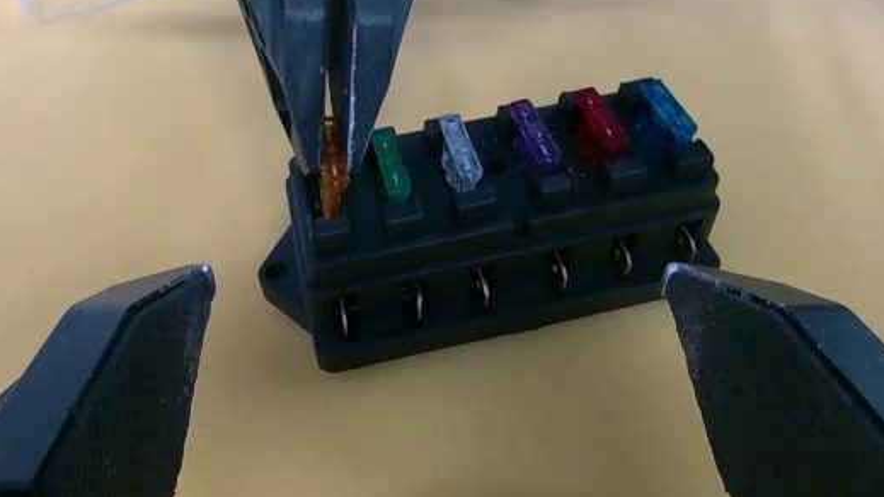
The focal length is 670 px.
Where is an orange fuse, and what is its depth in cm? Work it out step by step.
Location: (334, 165)
Endpoints: (334, 121), (334, 217)
Apparent size = 217 − 121 = 96 px
Actual size ≈ 2.0 cm
Depth = focal length × actual size ÷ apparent size = 670 × 2.0 ÷ 96 = 14.0 cm
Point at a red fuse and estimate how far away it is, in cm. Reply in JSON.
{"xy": [603, 138], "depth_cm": 14.7}
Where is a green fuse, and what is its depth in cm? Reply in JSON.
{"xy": [384, 140], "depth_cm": 15.0}
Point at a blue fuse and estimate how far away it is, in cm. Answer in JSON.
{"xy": [464, 169], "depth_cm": 14.6}
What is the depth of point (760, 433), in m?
0.08
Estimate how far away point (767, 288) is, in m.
0.08
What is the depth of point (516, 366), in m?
0.15
